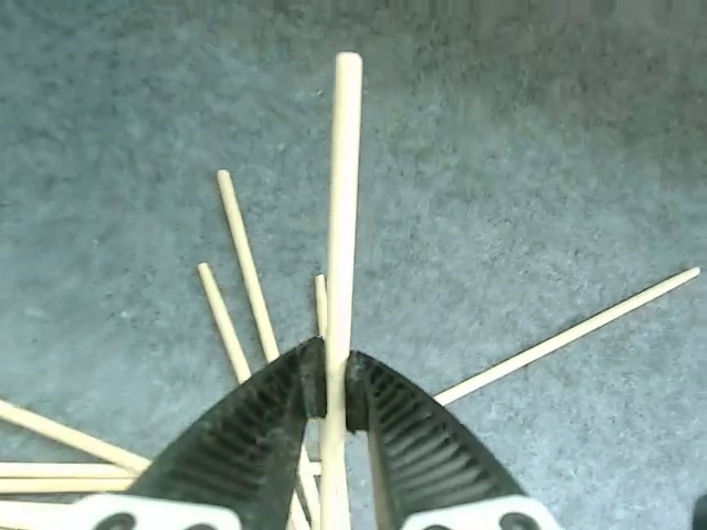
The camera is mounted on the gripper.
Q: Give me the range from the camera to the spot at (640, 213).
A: 0.267m
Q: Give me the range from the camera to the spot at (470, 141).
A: 0.250m
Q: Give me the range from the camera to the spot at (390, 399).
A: 0.106m
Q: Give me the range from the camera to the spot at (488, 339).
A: 0.248m
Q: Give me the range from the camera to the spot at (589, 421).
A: 0.258m
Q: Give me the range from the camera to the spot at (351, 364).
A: 0.121m
